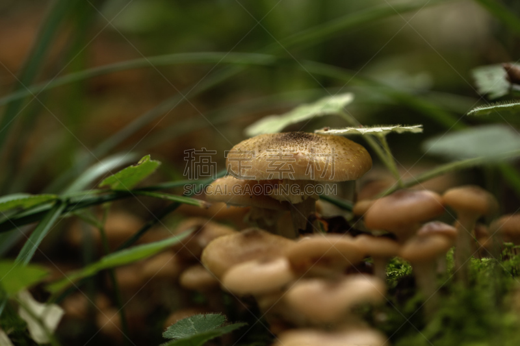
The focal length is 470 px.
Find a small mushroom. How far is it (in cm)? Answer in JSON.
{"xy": [467, 220], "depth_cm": 20.2}
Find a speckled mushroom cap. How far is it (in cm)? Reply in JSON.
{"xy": [299, 157], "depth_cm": 20.6}
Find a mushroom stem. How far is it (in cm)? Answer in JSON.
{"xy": [463, 247], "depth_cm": 20.5}
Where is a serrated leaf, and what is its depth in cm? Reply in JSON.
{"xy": [118, 259], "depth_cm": 17.2}
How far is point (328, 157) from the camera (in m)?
0.209
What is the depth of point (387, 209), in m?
0.184
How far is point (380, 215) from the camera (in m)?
0.185
